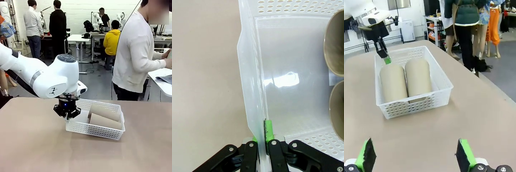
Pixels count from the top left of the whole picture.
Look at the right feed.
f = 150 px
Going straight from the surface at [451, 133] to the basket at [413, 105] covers 0.13 m.
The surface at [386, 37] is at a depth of 3.74 m.
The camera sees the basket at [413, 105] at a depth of 0.41 m.
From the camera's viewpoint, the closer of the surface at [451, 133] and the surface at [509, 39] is the surface at [451, 133].
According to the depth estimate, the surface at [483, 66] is 2.28 m from the camera.
